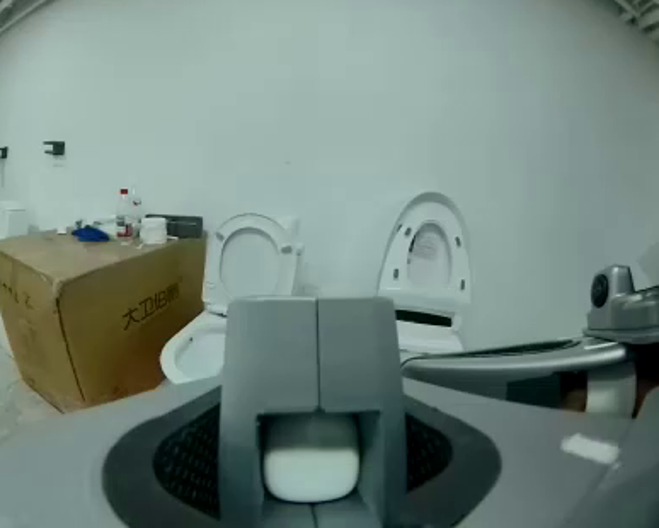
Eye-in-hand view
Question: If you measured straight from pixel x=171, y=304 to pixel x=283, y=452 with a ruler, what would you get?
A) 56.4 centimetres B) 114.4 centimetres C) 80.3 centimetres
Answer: B) 114.4 centimetres

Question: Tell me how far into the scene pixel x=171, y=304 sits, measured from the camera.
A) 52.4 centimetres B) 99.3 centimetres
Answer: B) 99.3 centimetres

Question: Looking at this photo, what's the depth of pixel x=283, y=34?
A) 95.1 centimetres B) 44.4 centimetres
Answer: A) 95.1 centimetres

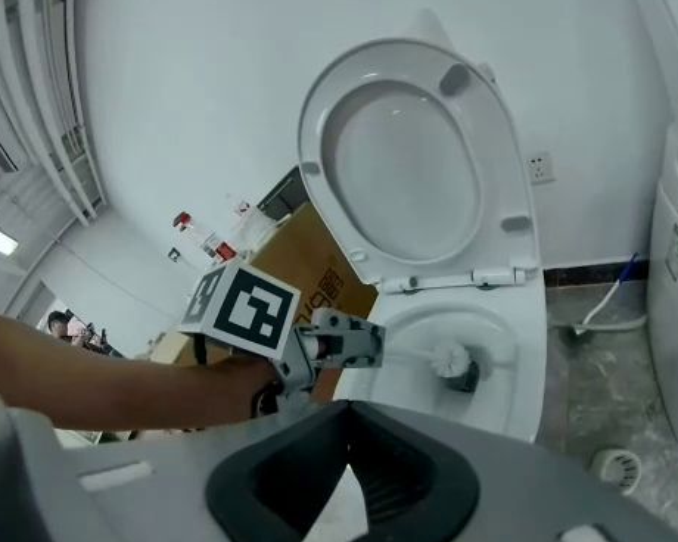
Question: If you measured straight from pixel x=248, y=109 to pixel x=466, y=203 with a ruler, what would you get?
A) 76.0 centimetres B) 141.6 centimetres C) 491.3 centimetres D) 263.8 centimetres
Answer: A) 76.0 centimetres

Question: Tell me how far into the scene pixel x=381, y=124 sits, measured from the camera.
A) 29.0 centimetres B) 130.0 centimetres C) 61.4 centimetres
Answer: A) 29.0 centimetres

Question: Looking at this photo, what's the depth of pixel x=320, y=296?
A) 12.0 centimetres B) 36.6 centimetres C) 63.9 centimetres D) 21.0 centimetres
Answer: C) 63.9 centimetres

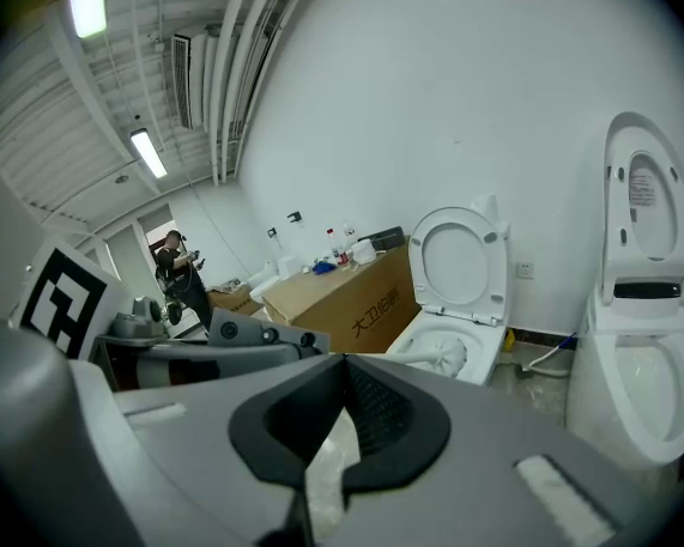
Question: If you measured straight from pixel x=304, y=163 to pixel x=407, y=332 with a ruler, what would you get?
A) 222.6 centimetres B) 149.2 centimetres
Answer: B) 149.2 centimetres

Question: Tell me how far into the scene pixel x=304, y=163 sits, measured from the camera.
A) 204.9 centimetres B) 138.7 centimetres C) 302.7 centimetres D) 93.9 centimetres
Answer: B) 138.7 centimetres

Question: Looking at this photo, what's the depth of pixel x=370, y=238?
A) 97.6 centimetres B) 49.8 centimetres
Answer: A) 97.6 centimetres

